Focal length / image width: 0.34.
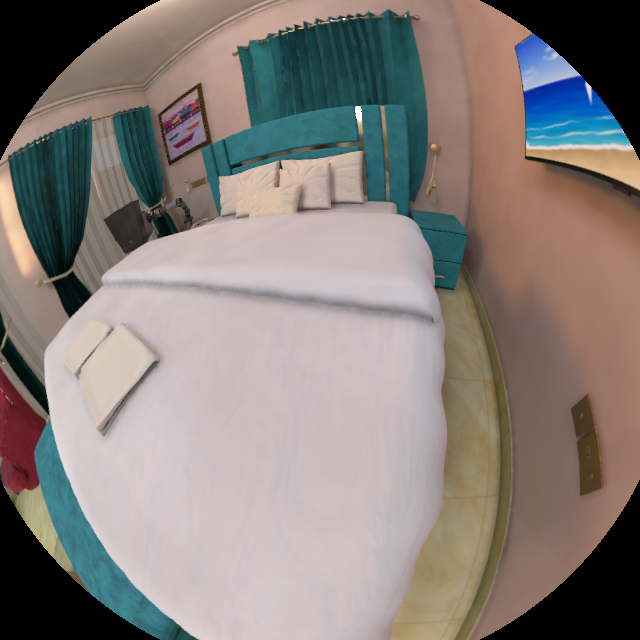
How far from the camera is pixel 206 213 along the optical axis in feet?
7.465

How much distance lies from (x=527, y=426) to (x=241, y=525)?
97.0cm

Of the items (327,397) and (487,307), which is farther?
(487,307)

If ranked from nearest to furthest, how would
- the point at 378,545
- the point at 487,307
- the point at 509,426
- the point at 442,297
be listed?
the point at 378,545 → the point at 509,426 → the point at 487,307 → the point at 442,297

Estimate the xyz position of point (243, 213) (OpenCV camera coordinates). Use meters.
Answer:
(-0.626, -0.871, 1.541)

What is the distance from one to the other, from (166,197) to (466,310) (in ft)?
12.271

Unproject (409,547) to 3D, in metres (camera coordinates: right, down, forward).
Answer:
(0.102, 0.260, 0.131)

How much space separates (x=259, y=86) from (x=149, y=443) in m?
2.401

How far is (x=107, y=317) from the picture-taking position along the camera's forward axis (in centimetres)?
57.9

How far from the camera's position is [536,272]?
1.857 feet

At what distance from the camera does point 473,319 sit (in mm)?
1203

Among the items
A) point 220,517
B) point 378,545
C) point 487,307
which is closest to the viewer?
point 378,545

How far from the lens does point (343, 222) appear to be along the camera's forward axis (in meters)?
0.649

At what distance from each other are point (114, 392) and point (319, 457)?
0.452 m

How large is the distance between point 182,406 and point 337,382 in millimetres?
259

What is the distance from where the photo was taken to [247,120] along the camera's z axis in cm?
136.9

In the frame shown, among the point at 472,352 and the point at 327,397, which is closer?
the point at 327,397

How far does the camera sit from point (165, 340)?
1.390 ft

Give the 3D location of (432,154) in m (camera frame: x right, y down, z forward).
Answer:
(0.911, -1.339, 1.213)

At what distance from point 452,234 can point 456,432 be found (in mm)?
1183

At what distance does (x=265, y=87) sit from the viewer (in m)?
1.050

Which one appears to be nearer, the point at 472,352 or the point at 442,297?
the point at 472,352

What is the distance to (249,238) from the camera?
2.171 ft
